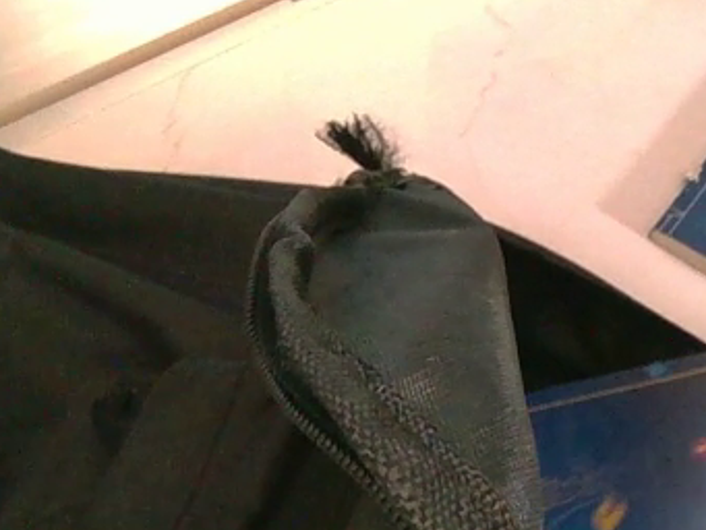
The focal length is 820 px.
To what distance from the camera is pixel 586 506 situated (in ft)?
0.71

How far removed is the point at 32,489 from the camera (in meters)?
0.35

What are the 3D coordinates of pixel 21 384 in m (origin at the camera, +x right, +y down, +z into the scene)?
(-0.140, 0.052, 0.367)

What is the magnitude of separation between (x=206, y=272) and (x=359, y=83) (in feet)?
0.59

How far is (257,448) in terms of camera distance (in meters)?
0.33

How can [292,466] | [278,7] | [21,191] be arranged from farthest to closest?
[278,7] > [21,191] > [292,466]

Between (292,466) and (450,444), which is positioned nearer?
(450,444)

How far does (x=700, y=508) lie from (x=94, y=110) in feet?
1.35

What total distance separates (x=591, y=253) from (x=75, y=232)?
10.10 inches

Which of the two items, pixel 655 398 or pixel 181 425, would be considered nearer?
pixel 655 398

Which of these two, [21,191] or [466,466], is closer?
[466,466]

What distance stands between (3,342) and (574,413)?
0.26 metres

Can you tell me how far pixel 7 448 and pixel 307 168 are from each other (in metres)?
0.21

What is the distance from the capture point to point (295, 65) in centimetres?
51.4

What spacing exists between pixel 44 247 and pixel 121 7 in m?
0.17

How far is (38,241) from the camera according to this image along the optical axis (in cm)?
40.1

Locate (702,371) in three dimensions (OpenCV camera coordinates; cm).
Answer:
(10.1, 3.0, 22.3)

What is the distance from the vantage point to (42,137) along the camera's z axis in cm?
49.2

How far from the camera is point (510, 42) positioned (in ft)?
1.71

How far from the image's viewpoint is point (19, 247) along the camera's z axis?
39.9 centimetres

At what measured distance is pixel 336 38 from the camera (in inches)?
20.71

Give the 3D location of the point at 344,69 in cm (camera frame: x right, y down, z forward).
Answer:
(-0.3, -11.8, 51.1)

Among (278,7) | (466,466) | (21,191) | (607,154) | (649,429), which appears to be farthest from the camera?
(278,7)
